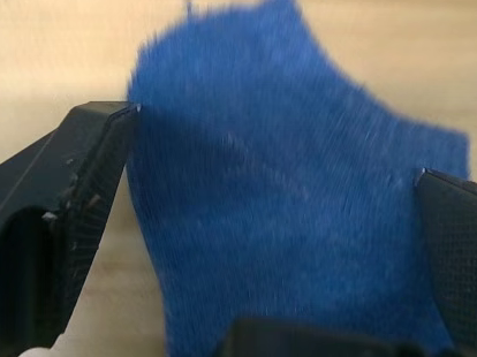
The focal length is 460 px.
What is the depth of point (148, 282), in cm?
9.2
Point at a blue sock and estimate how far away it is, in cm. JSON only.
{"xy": [272, 172], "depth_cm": 10.6}
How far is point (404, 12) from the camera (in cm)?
13.1
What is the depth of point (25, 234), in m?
0.061
